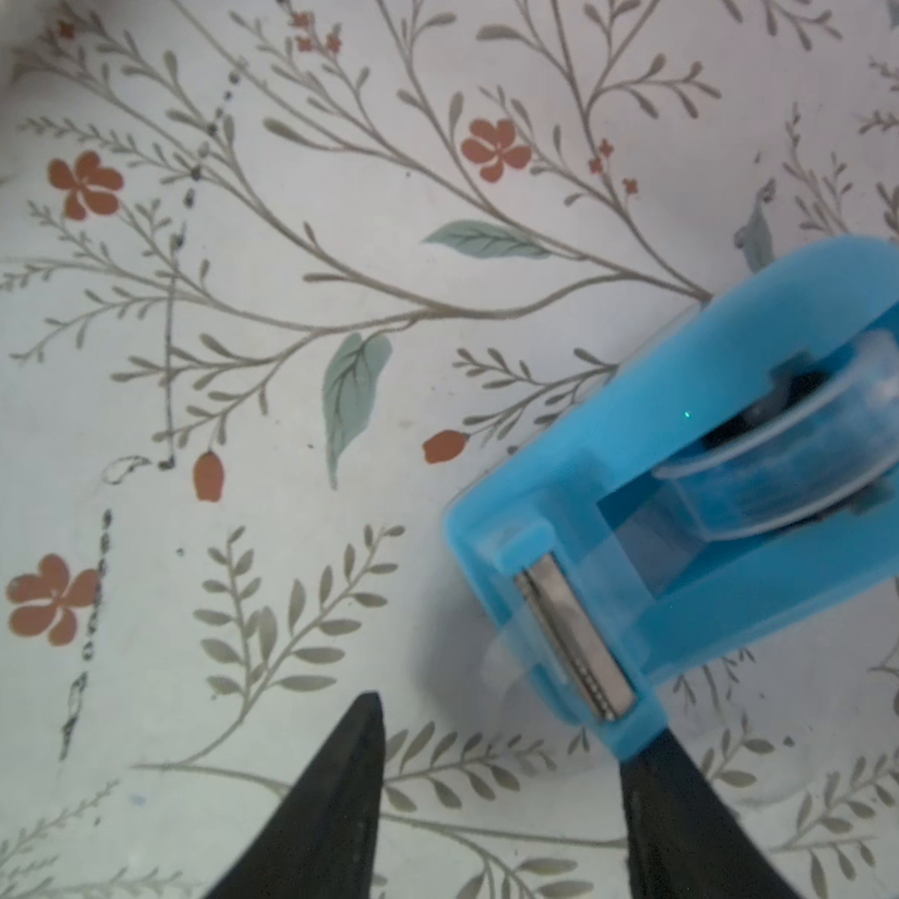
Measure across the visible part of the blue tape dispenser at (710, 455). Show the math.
Actual size ≈ 5.2 cm
Opposite edges: (644, 356), (816, 611)
Size in the image = √((816 − 644)² + (611 − 356)²) = 308 px
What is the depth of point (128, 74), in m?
0.111
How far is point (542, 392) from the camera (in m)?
0.120
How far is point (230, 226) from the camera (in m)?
0.112
